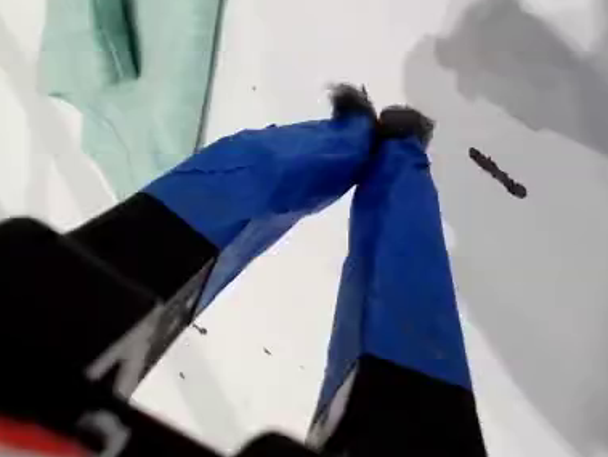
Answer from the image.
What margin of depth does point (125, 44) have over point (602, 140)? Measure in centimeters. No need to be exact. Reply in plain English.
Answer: Measured from the camera, point (125, 44) sits behind point (602, 140) by 14 cm.
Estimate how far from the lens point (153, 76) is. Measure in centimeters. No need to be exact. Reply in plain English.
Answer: Point (153, 76) is at a depth of 27 cm.
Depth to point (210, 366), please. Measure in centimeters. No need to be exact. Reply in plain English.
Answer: The range from the camera to point (210, 366) is 30 cm.
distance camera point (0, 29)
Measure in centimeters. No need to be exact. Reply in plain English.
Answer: The distance from the camera to point (0, 29) comes out to 42 cm.
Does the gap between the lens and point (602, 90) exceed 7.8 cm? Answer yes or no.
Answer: Yes.
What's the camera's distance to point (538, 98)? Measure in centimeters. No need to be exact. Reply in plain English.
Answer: Along the camera's viewing axis, point (538, 98) is 14 cm out.
